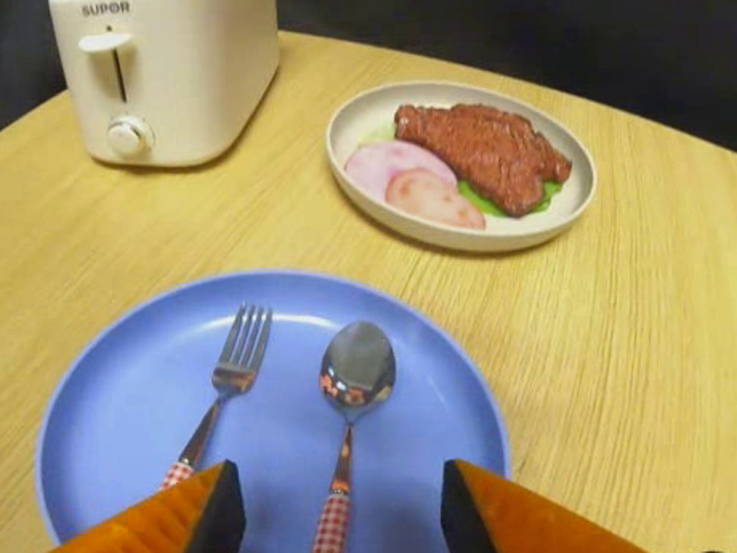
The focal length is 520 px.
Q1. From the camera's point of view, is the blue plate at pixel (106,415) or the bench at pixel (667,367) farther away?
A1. It's the bench.

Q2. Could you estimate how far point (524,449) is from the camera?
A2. Approximately 0.244 meters.

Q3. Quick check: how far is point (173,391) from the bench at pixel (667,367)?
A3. Estimated: 0.282 meters.

